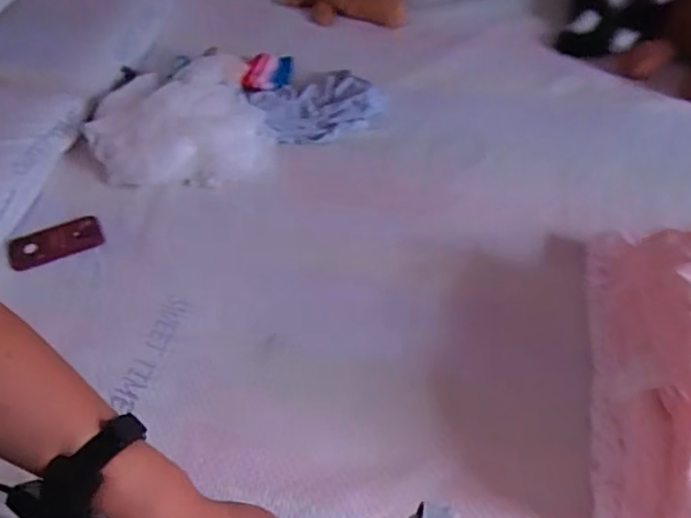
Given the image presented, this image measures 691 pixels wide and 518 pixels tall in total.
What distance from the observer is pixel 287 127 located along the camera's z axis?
4.539 feet

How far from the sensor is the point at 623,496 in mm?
699

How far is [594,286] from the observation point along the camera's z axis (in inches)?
39.93

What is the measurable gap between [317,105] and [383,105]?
0.17m

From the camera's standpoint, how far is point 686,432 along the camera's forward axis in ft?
2.11

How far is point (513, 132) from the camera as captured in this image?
1.33 metres

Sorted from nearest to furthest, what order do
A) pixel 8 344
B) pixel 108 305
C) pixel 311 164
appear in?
pixel 8 344 < pixel 108 305 < pixel 311 164

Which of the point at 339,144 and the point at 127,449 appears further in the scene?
the point at 339,144

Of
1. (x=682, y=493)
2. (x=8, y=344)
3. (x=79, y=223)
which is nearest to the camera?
(x=8, y=344)

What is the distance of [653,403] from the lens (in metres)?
0.70

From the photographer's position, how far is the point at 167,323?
3.445 feet

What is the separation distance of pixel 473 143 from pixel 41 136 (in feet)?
3.48

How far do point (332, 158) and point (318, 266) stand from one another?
0.32m

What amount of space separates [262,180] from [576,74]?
2.976 ft

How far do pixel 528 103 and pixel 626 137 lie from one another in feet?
0.89

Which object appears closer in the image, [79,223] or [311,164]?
[79,223]

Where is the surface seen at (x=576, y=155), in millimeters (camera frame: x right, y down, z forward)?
(522, -234, 1248)

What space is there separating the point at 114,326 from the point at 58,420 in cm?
68.8

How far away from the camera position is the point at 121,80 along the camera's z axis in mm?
1667

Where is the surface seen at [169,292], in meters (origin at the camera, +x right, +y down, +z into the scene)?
(-0.349, 0.066, 1.104)

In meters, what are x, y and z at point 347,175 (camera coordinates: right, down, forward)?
(0.004, -0.203, 1.341)

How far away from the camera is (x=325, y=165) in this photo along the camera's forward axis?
137.5 centimetres

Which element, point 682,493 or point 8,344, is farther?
point 682,493
